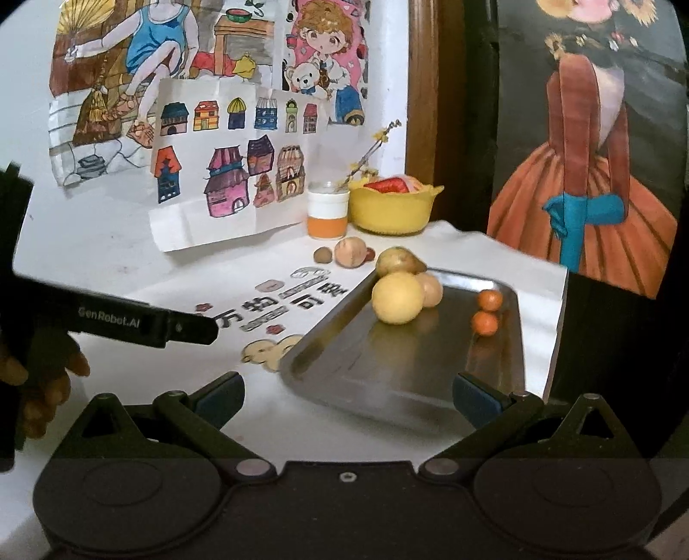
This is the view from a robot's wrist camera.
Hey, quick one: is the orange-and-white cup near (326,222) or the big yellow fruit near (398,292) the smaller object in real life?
The big yellow fruit
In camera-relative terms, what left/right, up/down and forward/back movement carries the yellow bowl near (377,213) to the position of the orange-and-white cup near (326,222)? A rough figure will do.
97 millimeters to the left; 23 millimeters down; 14 millimeters back
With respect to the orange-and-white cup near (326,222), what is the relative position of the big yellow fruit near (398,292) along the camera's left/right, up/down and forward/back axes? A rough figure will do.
94 millimeters to the right; 137 millimeters down; 266 millimeters back
